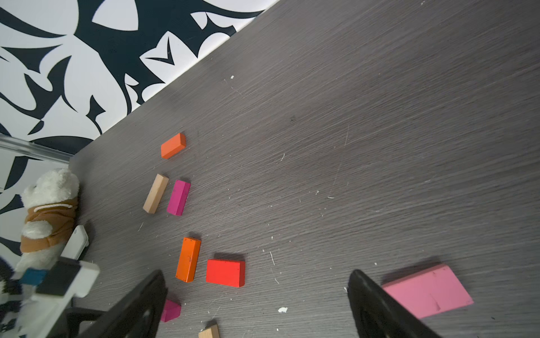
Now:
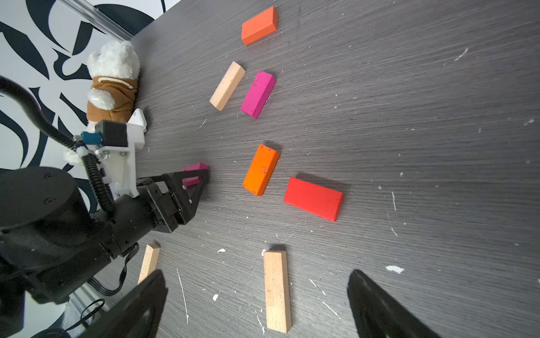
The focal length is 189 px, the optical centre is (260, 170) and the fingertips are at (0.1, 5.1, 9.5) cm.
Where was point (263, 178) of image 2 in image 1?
[190, 265]
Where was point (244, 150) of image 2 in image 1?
[175, 244]
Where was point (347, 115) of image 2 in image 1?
[236, 203]
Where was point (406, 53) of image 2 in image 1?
[259, 158]
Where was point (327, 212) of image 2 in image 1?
[235, 281]
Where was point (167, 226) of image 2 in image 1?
out of view
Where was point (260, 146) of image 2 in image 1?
[184, 239]
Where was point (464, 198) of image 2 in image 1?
[303, 245]
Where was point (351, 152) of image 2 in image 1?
[243, 228]
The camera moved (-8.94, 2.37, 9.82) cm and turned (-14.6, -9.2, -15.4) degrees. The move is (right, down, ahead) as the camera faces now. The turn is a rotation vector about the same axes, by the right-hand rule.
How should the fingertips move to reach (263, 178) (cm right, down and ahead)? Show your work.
Same point in image 1: (190, 265)
Lens distortion: small
Corrected for the turn = (190, 265) rotated by (14.6, 9.2, 15.4) degrees = (213, 193)
Parallax in x = 213 - 263 = -50 px
Pixels from centre = 213 - 260 = -47 px
Depth = (focal length * move right - pixels from centre * move ahead) / parallax = (189 * (-8.94) - (-47) * 9.82) / (-50) = (-1689.66 - (-461.54)) / (-50) = -1228.12 / (-50) = 24.6 cm
Right of the camera = (x - centre x) * depth / focal length = (263 - 260) * 24.6 / 189 = 0.4 cm
Down from the camera = (y - centre y) * depth / focal length = (178 - 170) * 24.6 / 189 = 1.0 cm
From the fingertips = (right, down, depth) - fingertips = (0.4, 1.0, 24.6) - (0.1, 5.1, 9.5) = (0.3, -4.1, 15.1) cm
Between the fingers? no
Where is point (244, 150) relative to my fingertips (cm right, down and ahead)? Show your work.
Same point in image 1: (175, 244)
Lens distortion: small
Corrected for the turn = (175, 244) rotated by (14.6, 9.2, 15.4) degrees = (204, 172)
Parallax in x = 204 - 244 = -40 px
Pixels from centre = 204 - 260 = -56 px
Depth = (focal length * move right - pixels from centre * move ahead) / parallax = (189 * (-8.94) - (-56) * 9.82) / (-40) = (-1689.66 - (-549.92)) / (-40) = -1139.74 / (-40) = 28.5 cm
Right of the camera: about -2.4 cm
Down from the camera: about -2.7 cm
From the fingertips = (right, down, depth) - fingertips = (-2.4, -2.7, 28.5) - (0.1, 5.1, 9.5) = (-2.5, -7.8, 19.0) cm
Between the fingers? no
